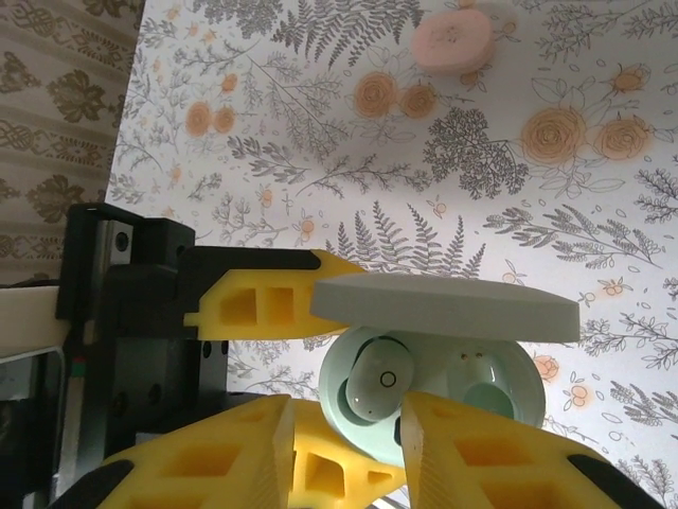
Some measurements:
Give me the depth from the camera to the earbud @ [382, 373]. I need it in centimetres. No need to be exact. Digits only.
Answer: 11
